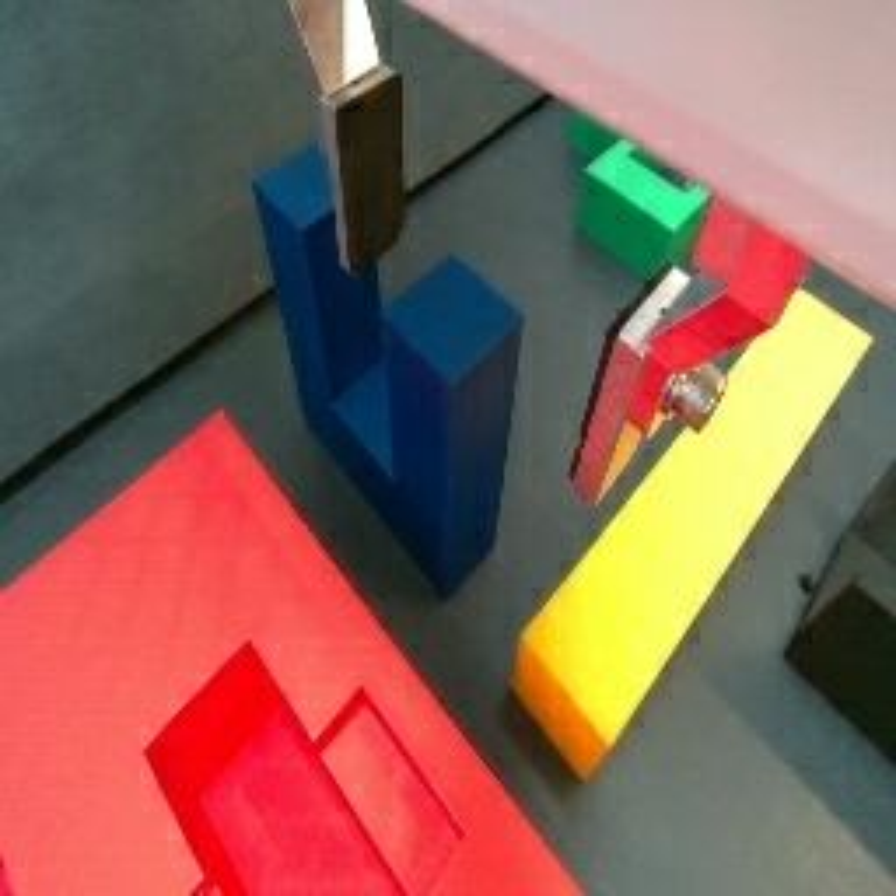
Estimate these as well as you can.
Please tell me how long the long yellow bar is. (in inches) Return JSON.
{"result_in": 7.9}

How far does the red board located at x=117, y=638 lie from the point of view of this shot? (in inches) Return JSON.
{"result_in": 6.4}

